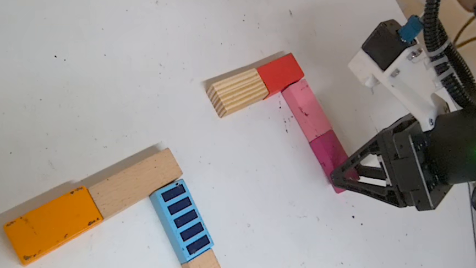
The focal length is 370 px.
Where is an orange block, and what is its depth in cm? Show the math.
Location: (58, 220)
Edges: (43, 205), (63, 243)
Apparent size = sqrt((63 - 43)**2 + (243 - 205)**2) = 43 px
Real size ~ 2.8 cm
Depth = focal length * real size / apparent size = 370 * 2.8 / 43 = 24.1 cm
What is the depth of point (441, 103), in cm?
31.7
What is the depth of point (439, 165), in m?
0.31
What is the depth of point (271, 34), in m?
0.42
